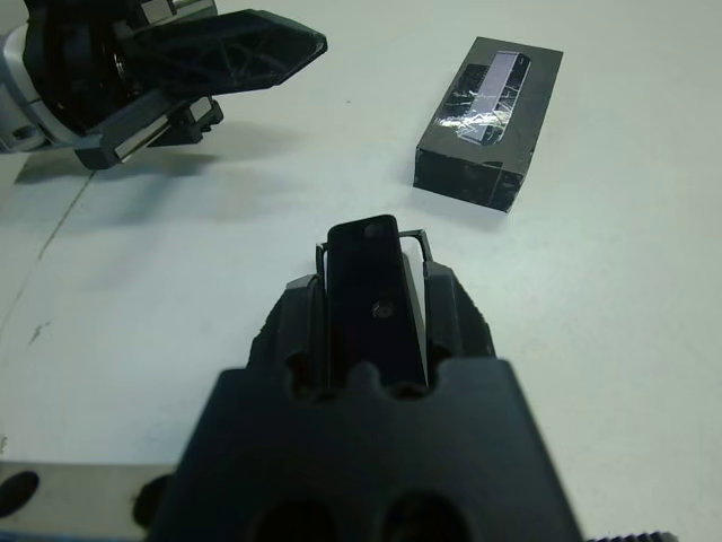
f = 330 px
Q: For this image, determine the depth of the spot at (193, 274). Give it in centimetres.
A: 16.8 centimetres.
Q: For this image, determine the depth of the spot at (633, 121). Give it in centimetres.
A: 20.8 centimetres.
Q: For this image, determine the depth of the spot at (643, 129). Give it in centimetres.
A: 20.4 centimetres.
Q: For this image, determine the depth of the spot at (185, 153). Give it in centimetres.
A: 21.2 centimetres.
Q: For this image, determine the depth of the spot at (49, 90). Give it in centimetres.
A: 15.5 centimetres.
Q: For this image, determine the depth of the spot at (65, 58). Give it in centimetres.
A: 15.1 centimetres.
